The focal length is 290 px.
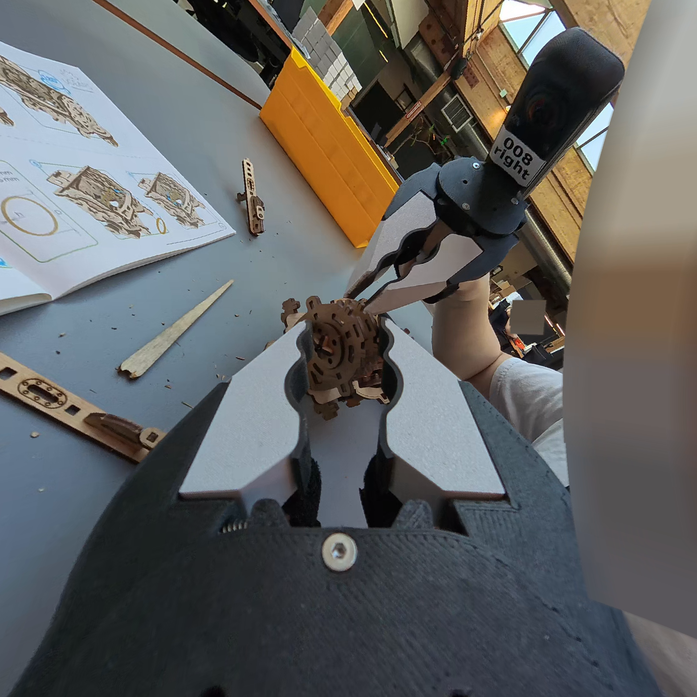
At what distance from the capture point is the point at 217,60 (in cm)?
46.2

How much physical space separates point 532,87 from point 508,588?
0.758 ft

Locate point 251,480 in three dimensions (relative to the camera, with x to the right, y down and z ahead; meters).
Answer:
(-0.022, 0.030, 0.066)

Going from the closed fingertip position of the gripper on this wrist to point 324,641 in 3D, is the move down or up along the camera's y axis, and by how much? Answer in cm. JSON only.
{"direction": "down", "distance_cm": 5.5}

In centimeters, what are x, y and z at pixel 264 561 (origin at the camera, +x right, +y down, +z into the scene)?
(-1.4, 3.6, 4.9)

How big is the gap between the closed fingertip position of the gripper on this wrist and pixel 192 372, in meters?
0.08

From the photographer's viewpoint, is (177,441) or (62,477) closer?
(177,441)

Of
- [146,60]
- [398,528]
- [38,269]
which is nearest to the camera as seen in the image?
[398,528]

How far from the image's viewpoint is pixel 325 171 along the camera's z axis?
47.0cm

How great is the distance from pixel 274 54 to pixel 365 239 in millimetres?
2494

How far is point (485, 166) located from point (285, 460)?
259mm

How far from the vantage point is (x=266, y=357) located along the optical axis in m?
0.10

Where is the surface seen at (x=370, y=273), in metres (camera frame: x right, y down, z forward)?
(0.015, -0.049, 0.191)

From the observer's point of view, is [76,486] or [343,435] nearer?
[76,486]

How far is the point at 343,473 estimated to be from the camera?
19.5 centimetres

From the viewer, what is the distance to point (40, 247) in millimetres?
121

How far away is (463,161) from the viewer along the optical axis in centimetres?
22.6

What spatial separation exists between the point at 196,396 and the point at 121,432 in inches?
1.59

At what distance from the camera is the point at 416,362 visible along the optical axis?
103 mm

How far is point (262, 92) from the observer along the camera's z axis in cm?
58.3

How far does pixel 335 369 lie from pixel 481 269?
0.13 meters

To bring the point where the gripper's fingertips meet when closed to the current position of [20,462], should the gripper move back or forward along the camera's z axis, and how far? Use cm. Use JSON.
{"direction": "back", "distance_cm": 6.3}

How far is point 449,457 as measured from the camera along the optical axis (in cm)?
7.0

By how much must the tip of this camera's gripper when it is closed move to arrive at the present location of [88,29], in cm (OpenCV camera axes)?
(-21.1, -24.5, 8.5)

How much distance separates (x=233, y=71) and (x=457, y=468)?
697 millimetres

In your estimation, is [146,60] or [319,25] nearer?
[146,60]

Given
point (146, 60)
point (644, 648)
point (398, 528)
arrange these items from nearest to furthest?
1. point (398, 528)
2. point (644, 648)
3. point (146, 60)
